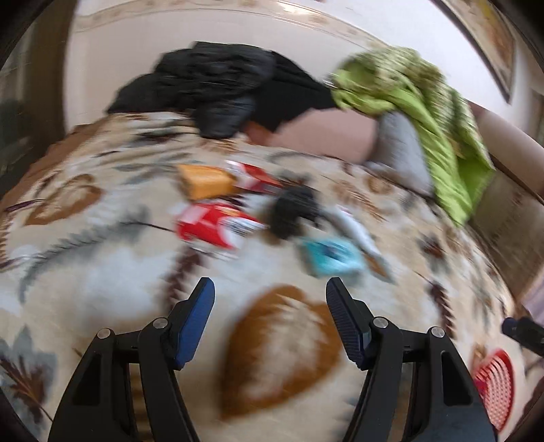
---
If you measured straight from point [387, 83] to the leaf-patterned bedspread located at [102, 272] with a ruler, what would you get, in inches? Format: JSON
{"value_in": 36.1}
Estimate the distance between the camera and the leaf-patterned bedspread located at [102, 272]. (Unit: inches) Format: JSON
{"value_in": 6.4}
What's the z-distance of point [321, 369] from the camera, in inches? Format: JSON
{"value_in": 6.1}
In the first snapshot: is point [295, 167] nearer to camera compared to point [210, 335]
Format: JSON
{"value": false}
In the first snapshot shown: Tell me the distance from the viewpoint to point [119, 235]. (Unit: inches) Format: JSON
{"value_in": 7.8}
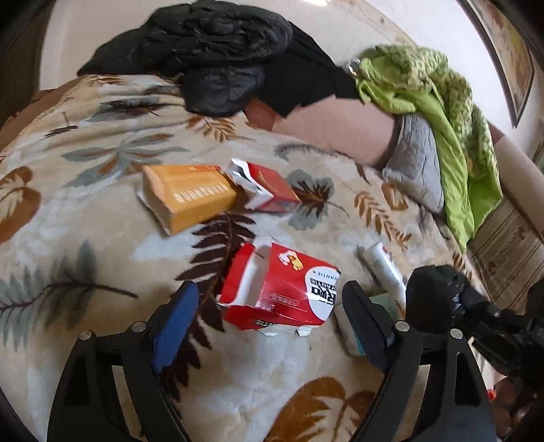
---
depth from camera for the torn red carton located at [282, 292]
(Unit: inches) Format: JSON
{"value_in": 5.3}
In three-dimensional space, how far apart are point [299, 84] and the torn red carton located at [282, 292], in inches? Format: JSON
{"value_in": 19.4}
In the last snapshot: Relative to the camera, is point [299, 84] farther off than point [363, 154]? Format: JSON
{"value": false}
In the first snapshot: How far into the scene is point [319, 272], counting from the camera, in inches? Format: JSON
{"value_in": 9.6}
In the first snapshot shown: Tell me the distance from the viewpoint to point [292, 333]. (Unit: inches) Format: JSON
{"value_in": 7.2}
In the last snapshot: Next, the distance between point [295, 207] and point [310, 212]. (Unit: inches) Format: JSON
{"value_in": 0.9}
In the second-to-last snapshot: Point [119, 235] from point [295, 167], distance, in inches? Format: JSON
{"value_in": 15.9}
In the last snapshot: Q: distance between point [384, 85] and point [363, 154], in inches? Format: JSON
{"value_in": 10.2}
